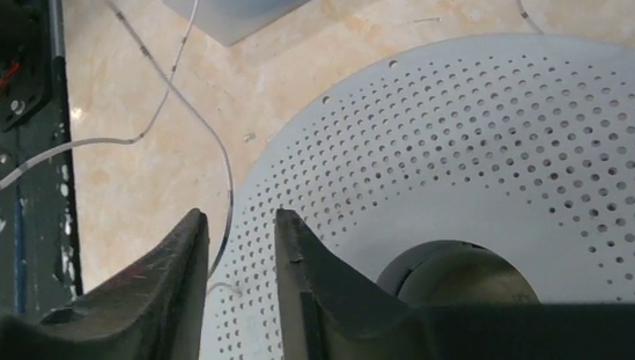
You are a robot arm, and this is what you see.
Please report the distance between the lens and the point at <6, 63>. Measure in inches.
18.2 in

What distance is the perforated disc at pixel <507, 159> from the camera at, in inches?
6.5 in

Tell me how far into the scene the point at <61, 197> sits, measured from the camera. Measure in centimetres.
38.5 cm

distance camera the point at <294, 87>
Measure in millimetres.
300 mm

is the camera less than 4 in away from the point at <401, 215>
no

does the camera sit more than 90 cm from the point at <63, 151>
no

